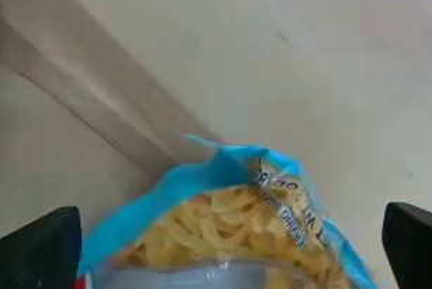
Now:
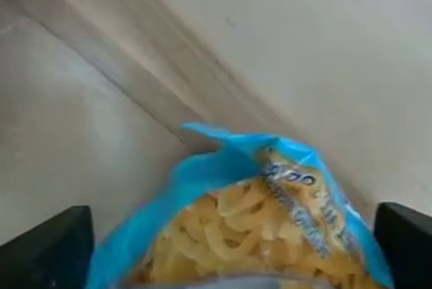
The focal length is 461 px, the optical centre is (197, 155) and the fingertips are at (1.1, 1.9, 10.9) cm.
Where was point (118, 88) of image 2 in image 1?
[86, 124]
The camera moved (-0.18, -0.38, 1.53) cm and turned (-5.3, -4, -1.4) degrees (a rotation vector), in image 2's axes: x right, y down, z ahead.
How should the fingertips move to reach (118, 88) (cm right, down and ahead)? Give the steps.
Match in image 1: (86, 124)
Lens distortion: small
Without the rotation = (86, 124) rotated by (5.3, 4, 1.4) degrees = (120, 79)
Disparity in y = 79 - 88 = -9 px, too small to triangulate
Estimated depth ≈ 10.4 cm
Right of the camera = (x - centre x) · depth / focal length = (118 - 197) · 10.4 / 461 = -1.8 cm
Down from the camera = (y - centre y) · depth / focal length = (88 - 155) · 10.4 / 461 = -1.5 cm
Offset = (right, down, depth) - fingertips = (-1.8, -1.5, 10.4) - (1.1, 1.9, 10.9) = (-2.9, -3.4, -0.5) cm
Between the fingers? no
